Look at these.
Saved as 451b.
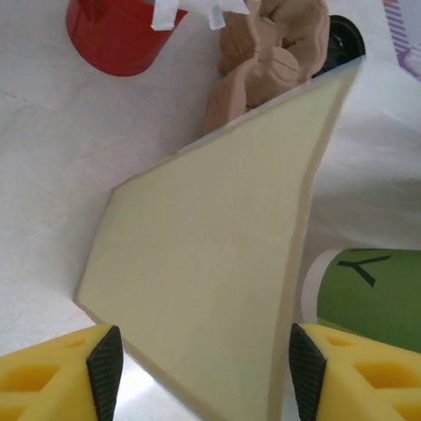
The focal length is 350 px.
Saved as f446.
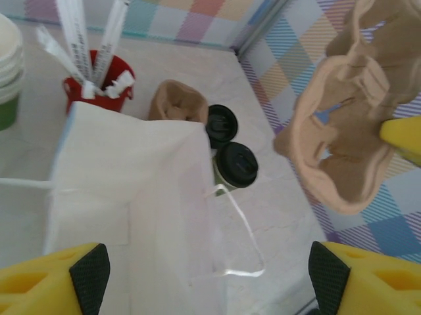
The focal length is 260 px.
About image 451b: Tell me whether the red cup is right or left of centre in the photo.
left
